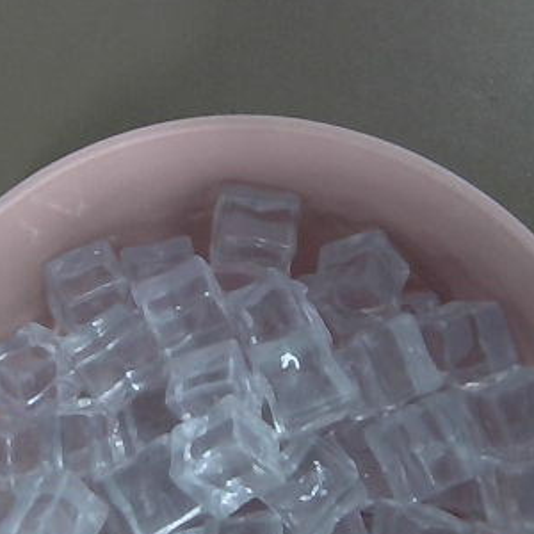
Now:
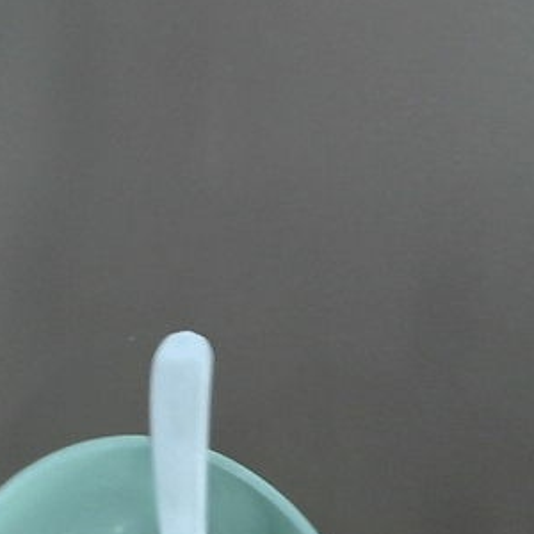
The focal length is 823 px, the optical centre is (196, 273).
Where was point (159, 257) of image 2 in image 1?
out of view
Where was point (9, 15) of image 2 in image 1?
out of view
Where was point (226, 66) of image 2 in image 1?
out of view
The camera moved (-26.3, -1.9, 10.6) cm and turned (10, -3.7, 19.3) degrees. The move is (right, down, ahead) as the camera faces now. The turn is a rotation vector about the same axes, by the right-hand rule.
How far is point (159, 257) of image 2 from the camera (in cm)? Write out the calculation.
Match in image 1: out of view, so can't triangulate
Depth ≈ 30.8 cm
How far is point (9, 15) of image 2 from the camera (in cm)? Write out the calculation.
Match in image 1: out of view, so can't triangulate
Depth ≈ 35.6 cm
